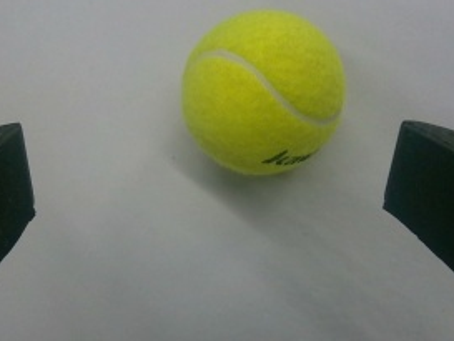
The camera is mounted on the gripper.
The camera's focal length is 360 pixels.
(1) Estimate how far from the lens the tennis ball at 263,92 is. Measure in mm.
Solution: 121 mm
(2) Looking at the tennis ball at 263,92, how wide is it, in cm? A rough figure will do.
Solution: 6 cm
